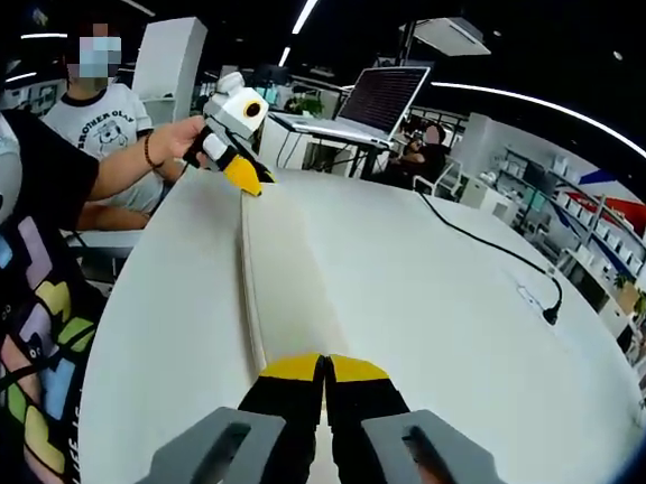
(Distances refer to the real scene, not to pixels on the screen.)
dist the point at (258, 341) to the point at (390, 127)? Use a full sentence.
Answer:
As the crow flies, the point at (258, 341) to the point at (390, 127) is 570 millimetres.
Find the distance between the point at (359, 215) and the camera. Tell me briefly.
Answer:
The depth of the point at (359, 215) is 399 millimetres.
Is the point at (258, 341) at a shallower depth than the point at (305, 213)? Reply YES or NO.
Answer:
YES.
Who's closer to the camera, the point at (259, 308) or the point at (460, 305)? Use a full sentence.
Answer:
Depth-wise, of the point at (259, 308) and the point at (460, 305), the nearer is the point at (259, 308).
